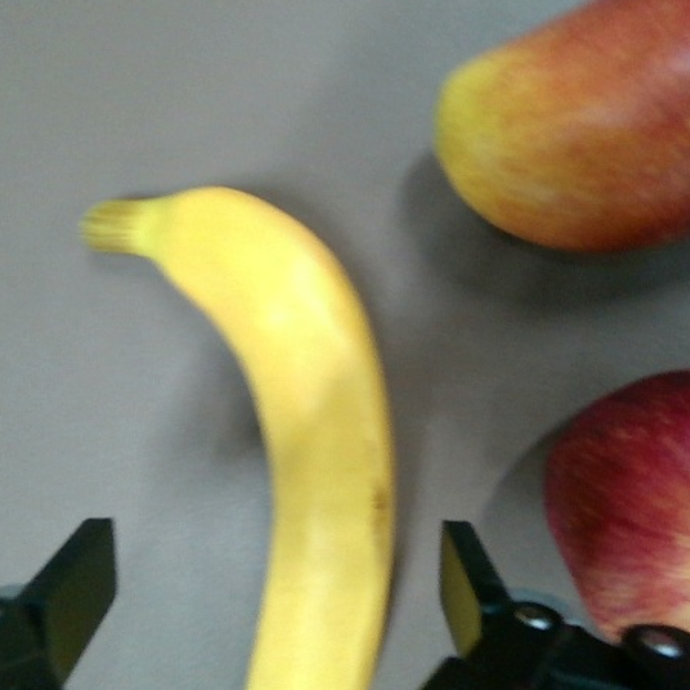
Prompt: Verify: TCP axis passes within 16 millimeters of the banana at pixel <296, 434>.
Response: No

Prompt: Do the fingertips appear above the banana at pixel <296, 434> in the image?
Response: No

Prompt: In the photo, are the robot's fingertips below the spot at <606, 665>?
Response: No

